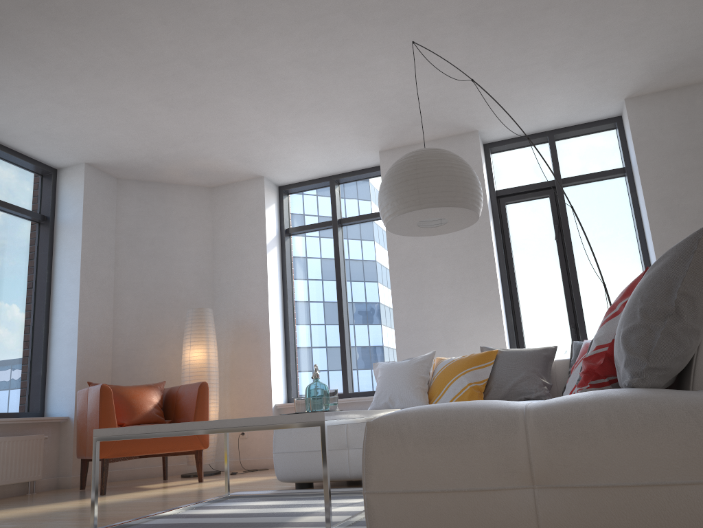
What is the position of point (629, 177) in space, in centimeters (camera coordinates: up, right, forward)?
(80, 256, 561)

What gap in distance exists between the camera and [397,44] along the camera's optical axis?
440 centimetres

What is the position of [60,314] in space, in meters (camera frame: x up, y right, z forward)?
(-0.47, -2.69, 5.64)

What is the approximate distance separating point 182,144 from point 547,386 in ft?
12.6

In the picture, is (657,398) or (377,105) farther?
(377,105)

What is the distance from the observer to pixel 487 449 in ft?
4.69

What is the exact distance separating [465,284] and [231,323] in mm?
2441

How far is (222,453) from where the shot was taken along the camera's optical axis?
19.8ft

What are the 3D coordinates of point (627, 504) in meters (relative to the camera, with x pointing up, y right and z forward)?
(-0.52, 0.59, 1.31)

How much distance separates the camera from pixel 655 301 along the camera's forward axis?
170 cm

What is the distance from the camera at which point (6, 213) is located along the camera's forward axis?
5546mm

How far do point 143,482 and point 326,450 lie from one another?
3.62 meters

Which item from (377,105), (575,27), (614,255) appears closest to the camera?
(575,27)

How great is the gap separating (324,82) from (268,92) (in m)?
0.47

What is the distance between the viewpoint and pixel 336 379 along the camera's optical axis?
6.30 metres

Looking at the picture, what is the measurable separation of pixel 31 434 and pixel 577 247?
510cm

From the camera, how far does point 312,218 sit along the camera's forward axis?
267 inches

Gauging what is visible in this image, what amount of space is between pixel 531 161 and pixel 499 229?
31.4 inches

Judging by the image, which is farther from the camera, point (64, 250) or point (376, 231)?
point (376, 231)

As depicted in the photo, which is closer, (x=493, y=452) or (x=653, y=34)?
(x=493, y=452)

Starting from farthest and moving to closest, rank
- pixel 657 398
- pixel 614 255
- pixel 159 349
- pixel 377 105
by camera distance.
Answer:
pixel 159 349
pixel 614 255
pixel 377 105
pixel 657 398

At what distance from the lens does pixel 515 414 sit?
4.79ft

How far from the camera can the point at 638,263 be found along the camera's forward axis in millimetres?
5543
